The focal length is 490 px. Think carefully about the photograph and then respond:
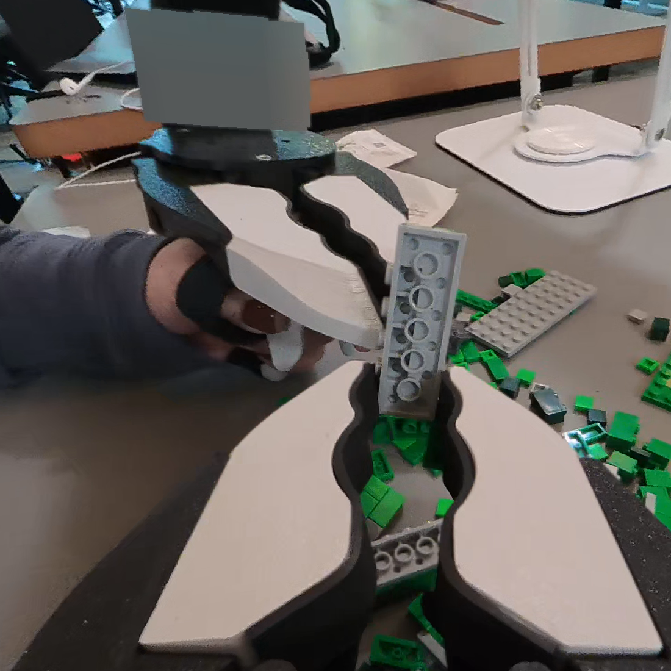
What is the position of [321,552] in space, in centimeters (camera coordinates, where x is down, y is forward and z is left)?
(3.3, 7.1, 0.1)

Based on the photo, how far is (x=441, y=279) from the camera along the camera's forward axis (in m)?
0.118

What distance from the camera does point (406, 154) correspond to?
1.636ft

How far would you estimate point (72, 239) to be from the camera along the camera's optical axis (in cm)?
29.3

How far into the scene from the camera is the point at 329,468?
0.089 meters

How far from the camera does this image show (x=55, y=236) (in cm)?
29.8

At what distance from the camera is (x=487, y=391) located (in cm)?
10.8

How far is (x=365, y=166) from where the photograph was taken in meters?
0.223

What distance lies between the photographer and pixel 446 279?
11.8 cm

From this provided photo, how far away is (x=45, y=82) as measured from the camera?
0.784m
